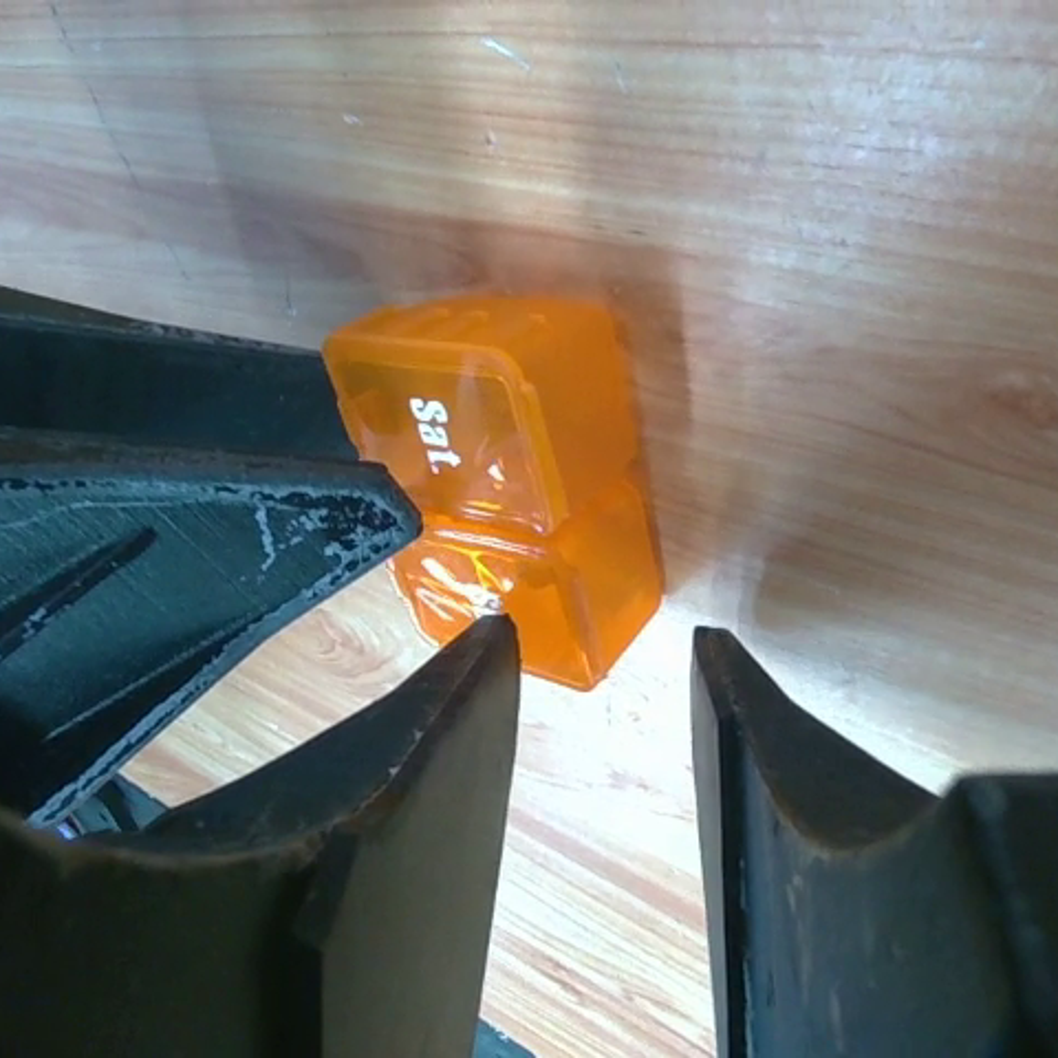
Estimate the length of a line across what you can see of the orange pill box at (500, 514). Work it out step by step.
Physical size ≈ 5.8 cm
Edges: (467, 298), (524, 668)
Apparent size = √((524 - 467)² + (668 - 298)²) = 374 px
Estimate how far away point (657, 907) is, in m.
0.215
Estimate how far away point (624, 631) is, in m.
0.153
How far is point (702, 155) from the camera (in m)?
0.116
